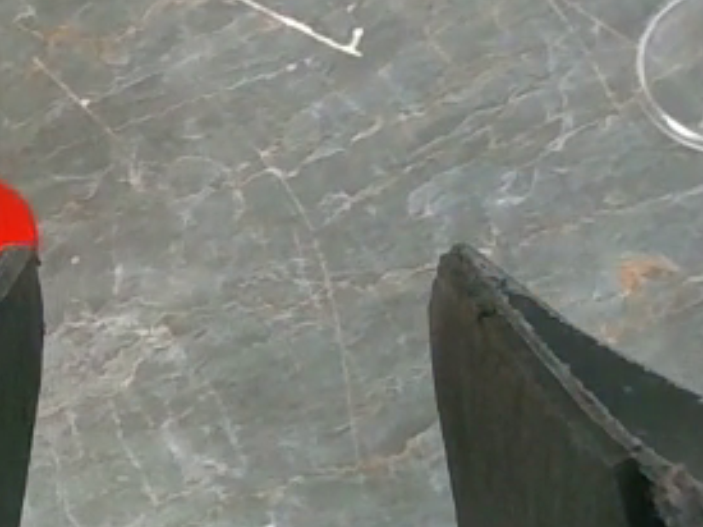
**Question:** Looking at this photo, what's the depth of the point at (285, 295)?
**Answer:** 41.0 centimetres

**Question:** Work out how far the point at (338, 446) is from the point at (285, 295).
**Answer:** 5.8 centimetres

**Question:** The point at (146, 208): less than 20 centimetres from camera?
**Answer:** no

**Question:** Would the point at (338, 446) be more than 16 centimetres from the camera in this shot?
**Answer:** yes

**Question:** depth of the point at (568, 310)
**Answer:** 38.9 centimetres

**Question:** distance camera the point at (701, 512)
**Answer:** 6.6 centimetres

